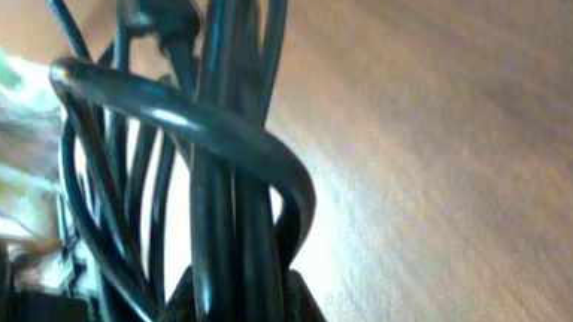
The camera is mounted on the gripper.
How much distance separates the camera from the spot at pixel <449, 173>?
roughly 10.7 inches
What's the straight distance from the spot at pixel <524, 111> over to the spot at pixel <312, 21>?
roughly 7.5 inches
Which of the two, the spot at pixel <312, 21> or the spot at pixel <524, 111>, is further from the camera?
the spot at pixel <312, 21>
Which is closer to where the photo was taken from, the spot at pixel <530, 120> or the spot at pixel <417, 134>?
the spot at pixel <530, 120>
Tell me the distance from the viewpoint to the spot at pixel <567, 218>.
roughly 9.0 inches
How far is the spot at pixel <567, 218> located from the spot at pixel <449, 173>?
roughly 2.4 inches
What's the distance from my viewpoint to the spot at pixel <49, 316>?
roughly 14.0 inches
